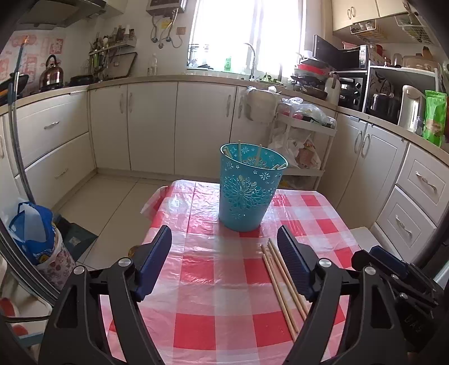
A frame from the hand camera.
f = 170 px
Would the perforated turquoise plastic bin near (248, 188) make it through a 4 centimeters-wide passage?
no

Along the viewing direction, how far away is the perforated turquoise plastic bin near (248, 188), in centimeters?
From where the picture was taken, the perforated turquoise plastic bin near (248, 188) is about 29.9 centimeters away.

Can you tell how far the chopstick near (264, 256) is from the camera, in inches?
The chopstick near (264, 256) appears at a camera distance of 12.0 inches.

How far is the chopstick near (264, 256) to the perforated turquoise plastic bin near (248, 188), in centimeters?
A straight line from the chopstick near (264, 256) to the perforated turquoise plastic bin near (248, 188) would be 13.6 centimeters long.

